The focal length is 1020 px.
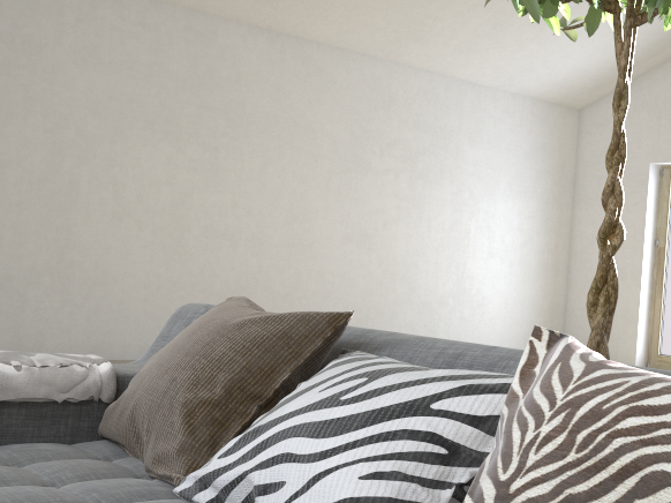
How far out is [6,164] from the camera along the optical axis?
24.4ft

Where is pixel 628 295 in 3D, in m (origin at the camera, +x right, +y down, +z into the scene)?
(3.03, 0.46, 10.34)

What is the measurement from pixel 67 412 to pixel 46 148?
18.9ft

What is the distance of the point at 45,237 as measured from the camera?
7605 millimetres

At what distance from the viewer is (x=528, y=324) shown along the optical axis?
10662 mm

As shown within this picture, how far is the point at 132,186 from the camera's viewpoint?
7986 mm

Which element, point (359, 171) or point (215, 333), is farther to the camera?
point (359, 171)

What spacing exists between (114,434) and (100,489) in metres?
0.35

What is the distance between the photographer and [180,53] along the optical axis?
8.19 m

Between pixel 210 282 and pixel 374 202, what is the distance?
1811 millimetres

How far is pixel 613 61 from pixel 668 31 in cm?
64

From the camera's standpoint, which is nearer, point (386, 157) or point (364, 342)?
point (364, 342)

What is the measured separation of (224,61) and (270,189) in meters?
1.11

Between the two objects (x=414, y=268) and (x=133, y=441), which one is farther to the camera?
(x=414, y=268)

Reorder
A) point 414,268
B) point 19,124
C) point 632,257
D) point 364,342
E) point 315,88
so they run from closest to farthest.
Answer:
point 364,342 < point 19,124 < point 315,88 < point 414,268 < point 632,257

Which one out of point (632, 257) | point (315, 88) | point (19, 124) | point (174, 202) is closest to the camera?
point (19, 124)

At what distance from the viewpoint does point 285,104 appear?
28.8 feet

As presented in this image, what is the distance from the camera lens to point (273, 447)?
1.50 m

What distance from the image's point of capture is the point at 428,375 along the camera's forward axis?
1.49m

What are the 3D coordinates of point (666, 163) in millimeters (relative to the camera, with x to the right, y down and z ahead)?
(3358, -897, 10123)

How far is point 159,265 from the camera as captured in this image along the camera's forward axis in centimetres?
814

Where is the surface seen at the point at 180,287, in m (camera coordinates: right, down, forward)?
(-1.22, 0.29, 8.25)

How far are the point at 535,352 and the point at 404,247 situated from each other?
8404 mm
